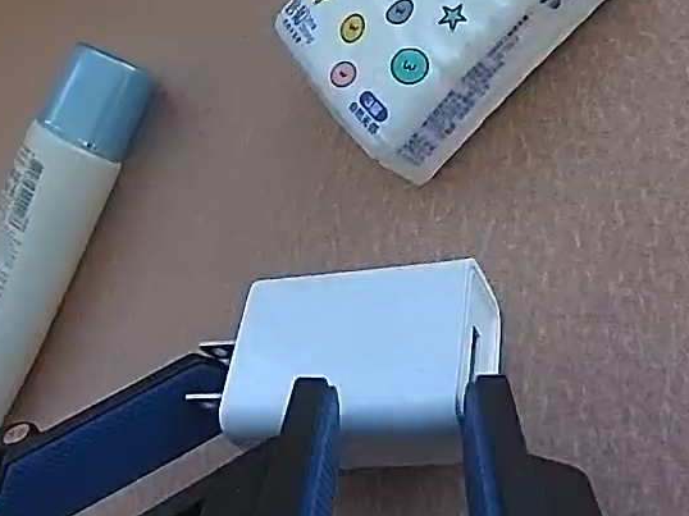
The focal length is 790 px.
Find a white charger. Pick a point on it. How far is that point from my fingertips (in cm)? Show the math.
Where the fingertips would meet: pixel (404, 412), depth ≈ 12.9 cm
White charger: pixel (404, 339), depth ≈ 13.3 cm
Ahead = object depth − fingertip depth = 13.3 − 12.9 = 0.4 cm
Right of the fingertips ≈ 0.0 cm
Down from the fingertips ≈ -1.2 cm
Straight-line distance = √(ahead² + right² + down²) = √(0.4² + 0.0² + (-1.2)²) = 1.3 cm
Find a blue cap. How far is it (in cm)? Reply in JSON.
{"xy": [97, 103], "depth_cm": 22.6}
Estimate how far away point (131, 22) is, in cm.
27.9
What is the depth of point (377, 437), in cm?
12.9
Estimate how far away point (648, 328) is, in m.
0.14
